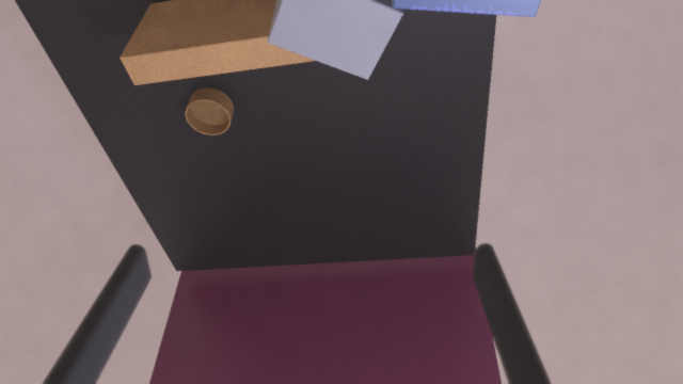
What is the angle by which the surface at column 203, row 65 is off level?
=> around 0 deg
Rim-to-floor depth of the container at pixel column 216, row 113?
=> around 0.018 m
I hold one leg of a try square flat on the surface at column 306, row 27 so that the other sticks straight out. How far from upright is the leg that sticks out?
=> around 0 deg
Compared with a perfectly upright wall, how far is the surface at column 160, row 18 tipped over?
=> around 0 deg
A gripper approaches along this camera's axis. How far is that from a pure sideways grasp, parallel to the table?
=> around 44 deg
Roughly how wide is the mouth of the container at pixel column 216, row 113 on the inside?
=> around 0.052 m
